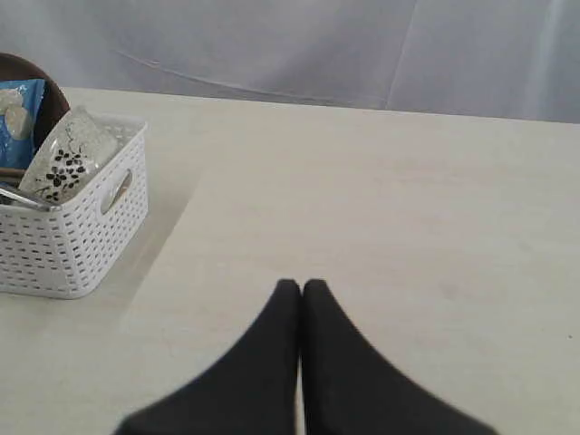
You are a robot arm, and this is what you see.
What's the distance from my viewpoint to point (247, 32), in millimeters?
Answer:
864 millimeters
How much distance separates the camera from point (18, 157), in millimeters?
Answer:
389 millimeters
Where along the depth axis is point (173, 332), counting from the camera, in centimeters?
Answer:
32.1 centimeters
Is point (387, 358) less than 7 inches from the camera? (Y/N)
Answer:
N
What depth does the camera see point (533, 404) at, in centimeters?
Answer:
28.6 centimeters
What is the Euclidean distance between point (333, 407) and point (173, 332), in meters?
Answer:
0.282 meters
